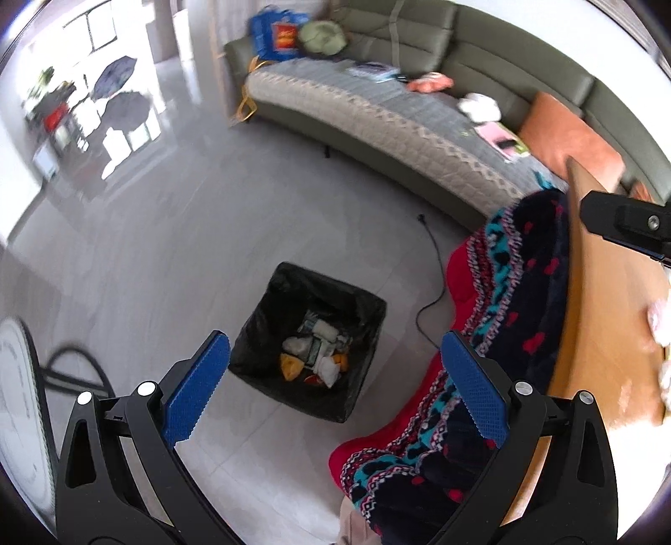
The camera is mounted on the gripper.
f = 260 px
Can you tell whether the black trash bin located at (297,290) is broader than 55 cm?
Nope.

